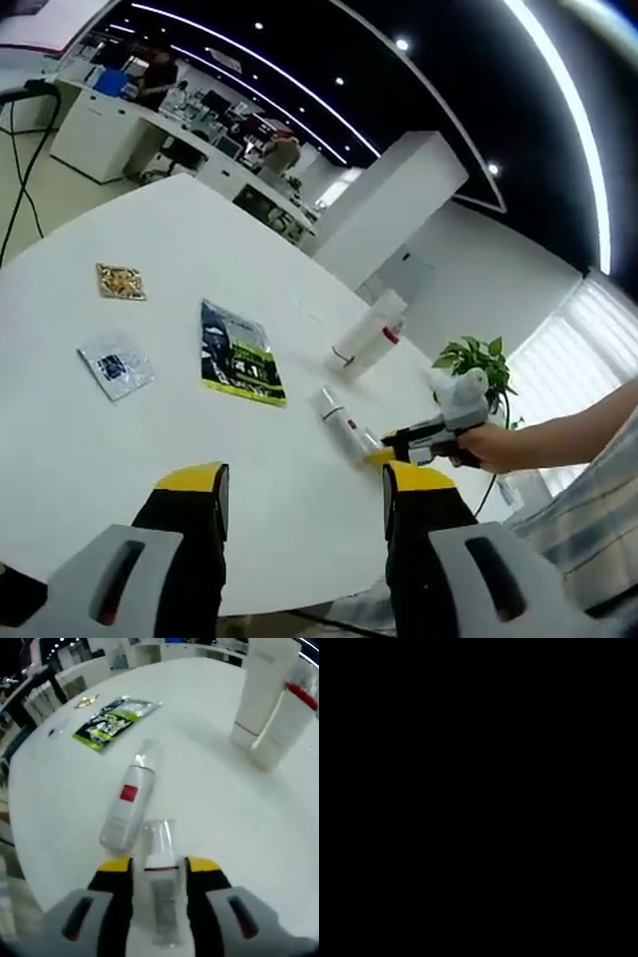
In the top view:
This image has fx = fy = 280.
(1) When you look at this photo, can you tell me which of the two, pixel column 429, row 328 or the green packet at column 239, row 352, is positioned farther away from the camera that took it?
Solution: pixel column 429, row 328
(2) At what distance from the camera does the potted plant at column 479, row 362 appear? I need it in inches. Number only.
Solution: 39.5
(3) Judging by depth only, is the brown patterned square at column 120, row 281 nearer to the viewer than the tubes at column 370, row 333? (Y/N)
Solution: Y
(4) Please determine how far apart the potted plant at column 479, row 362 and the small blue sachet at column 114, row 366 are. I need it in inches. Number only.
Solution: 46.0
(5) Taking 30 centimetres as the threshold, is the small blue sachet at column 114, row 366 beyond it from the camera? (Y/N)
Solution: N
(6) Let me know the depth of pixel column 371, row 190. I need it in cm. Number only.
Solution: 263.2
